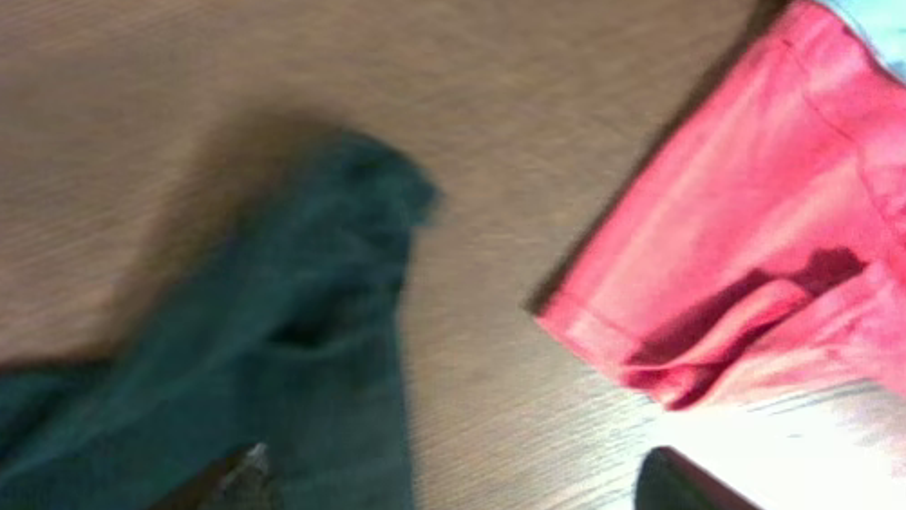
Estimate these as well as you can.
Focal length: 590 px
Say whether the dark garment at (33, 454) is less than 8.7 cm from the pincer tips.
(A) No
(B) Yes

(A) No

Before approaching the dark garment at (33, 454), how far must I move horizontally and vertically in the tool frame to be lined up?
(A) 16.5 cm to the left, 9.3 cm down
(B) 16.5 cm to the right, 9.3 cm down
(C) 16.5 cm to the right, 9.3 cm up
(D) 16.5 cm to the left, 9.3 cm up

(A) 16.5 cm to the left, 9.3 cm down

